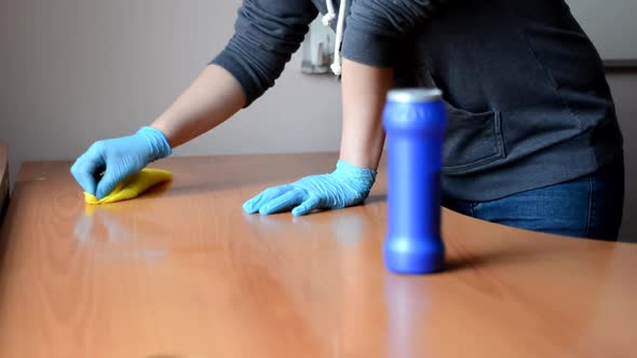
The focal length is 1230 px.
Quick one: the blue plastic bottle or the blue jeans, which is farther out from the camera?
The blue jeans.
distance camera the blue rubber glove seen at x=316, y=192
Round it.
1.7m.
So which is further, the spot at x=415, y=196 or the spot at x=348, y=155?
The spot at x=348, y=155.
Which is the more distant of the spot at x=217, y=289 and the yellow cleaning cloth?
The yellow cleaning cloth.
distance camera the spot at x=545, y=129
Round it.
1.8m.
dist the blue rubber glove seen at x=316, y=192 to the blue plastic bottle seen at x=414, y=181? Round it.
0.4m.
